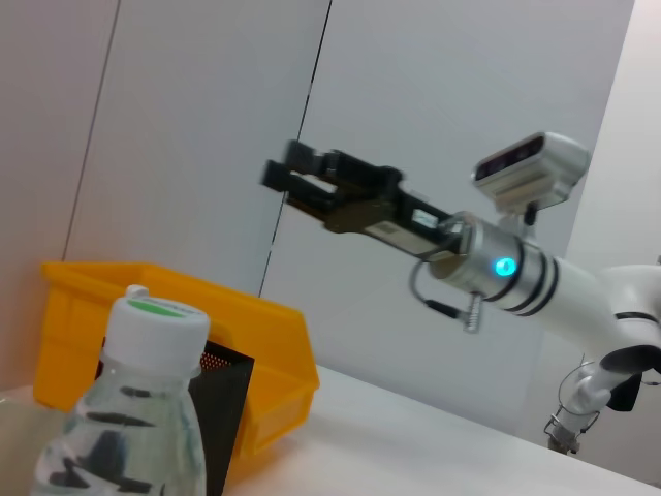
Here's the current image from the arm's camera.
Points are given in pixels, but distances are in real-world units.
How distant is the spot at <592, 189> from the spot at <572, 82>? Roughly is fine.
In the real scene, the spot at <572, 82> and the spot at <592, 189> are separated by 179 cm, point to point.
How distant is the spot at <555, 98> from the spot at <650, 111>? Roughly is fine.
In the real scene, the spot at <650, 111> and the spot at <555, 98> are separated by 181 cm, point to point.
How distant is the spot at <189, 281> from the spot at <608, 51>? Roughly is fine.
In the real scene, the spot at <608, 51> and the spot at <189, 281> are separated by 59 cm, point to point.
